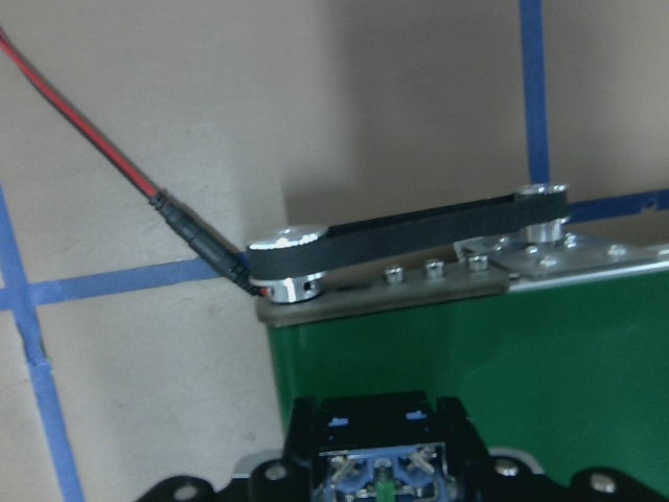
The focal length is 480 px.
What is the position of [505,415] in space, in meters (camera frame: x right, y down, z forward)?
(0.058, 0.056, 0.166)

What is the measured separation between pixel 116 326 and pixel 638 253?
0.21 meters

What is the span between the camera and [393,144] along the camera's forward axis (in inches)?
8.46

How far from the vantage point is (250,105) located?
0.21 m

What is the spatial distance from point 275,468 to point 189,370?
127mm

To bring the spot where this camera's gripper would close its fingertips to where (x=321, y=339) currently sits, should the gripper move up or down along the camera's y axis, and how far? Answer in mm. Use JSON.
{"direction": "up", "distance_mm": 30}

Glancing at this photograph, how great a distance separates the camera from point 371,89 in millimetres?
210

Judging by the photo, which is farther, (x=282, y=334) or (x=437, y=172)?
(x=437, y=172)

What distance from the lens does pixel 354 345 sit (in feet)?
0.51

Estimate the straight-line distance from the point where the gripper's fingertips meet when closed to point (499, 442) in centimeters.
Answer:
4.6

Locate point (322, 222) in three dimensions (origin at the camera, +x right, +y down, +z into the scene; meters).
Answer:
(-0.007, -0.014, 0.218)

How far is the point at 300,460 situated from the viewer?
0.389 ft

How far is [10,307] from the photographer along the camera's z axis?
21.3 cm

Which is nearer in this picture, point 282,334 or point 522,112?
point 282,334

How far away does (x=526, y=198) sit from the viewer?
0.594 ft

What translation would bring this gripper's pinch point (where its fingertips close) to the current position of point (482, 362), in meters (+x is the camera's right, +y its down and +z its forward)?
(0.036, -0.021, 0.001)

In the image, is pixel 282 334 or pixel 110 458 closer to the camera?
pixel 282 334

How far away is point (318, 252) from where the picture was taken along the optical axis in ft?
0.49

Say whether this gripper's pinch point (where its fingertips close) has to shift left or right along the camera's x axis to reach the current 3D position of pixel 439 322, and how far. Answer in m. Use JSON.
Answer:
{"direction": "right", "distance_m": 0.021}

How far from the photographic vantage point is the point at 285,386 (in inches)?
6.22

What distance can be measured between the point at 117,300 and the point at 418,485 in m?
0.16

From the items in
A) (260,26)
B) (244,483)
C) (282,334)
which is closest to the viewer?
(244,483)

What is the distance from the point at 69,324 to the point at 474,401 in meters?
0.17

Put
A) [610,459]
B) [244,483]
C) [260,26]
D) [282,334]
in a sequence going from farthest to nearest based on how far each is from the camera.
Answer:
[260,26], [610,459], [282,334], [244,483]

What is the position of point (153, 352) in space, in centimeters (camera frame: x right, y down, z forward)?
(-8.5, 4.6, 22.3)

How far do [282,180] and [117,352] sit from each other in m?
0.11

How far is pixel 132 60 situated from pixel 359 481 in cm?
18.2
